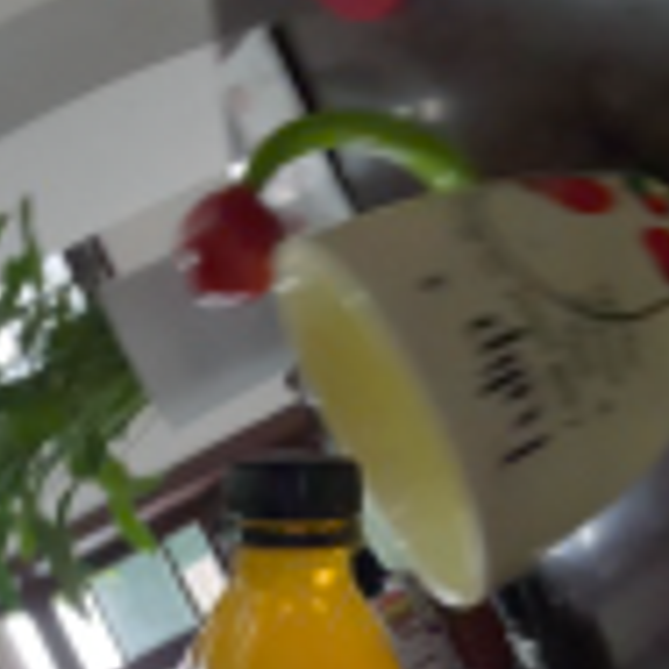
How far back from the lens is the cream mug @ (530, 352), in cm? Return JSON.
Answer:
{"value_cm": 11}
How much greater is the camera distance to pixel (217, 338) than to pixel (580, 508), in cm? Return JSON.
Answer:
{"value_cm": 40}
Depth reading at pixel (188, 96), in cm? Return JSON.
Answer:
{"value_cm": 117}
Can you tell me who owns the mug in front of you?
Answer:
I can't tell its owner.
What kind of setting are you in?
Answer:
I'm in an indoor space with leafy green plants in the background.
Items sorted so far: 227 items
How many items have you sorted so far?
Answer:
I have sorted 227 items so far.
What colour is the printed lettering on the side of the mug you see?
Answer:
Black
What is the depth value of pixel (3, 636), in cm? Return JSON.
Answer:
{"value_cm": 308}
